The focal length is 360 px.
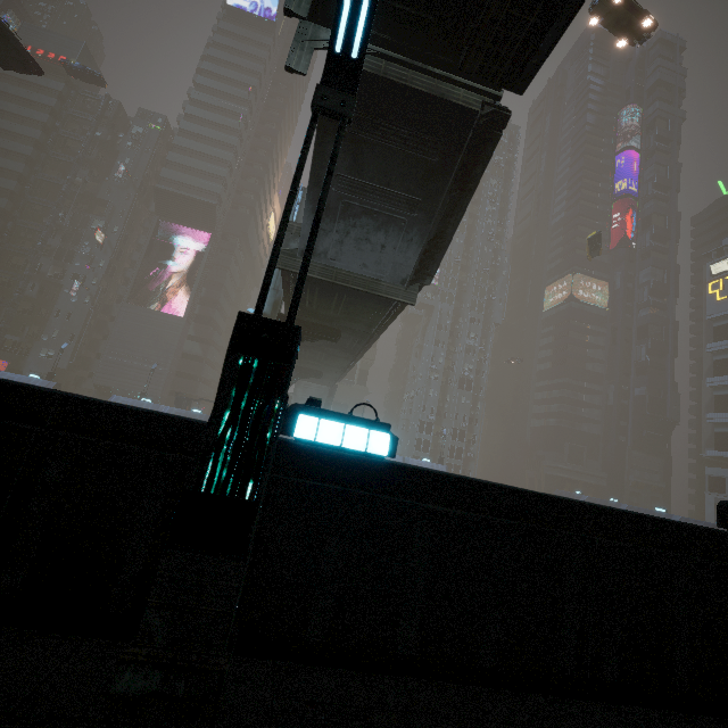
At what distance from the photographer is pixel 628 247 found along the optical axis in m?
73.4

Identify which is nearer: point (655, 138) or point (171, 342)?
point (171, 342)

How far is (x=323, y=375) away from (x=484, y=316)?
43.8 m

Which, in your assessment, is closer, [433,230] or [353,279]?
[433,230]

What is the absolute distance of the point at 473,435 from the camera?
6481 centimetres

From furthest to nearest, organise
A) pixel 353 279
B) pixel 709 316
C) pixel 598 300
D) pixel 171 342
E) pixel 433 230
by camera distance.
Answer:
1. pixel 598 300
2. pixel 709 316
3. pixel 171 342
4. pixel 353 279
5. pixel 433 230

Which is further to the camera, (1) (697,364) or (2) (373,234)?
(1) (697,364)

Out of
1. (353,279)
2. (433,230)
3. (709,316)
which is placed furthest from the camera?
(709,316)

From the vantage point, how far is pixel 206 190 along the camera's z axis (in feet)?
184

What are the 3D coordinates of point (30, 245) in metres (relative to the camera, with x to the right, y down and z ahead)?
(-50.59, -18.01, 55.16)

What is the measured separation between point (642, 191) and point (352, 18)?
9902 centimetres

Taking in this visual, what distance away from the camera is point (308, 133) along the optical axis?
3.95 meters

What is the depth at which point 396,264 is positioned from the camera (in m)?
13.2

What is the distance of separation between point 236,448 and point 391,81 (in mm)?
10367

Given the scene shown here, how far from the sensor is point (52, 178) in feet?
181

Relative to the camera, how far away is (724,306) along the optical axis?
6078 cm

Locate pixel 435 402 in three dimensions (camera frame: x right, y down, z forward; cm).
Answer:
(1229, 659, 6291)

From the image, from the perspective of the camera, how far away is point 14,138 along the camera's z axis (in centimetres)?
5403

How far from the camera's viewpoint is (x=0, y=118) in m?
53.9

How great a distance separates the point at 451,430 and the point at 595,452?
29.2 meters

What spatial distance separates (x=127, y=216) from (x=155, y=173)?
948 cm

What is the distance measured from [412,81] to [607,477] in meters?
75.6

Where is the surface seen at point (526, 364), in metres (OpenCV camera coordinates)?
(35.18, 0.12, 79.00)
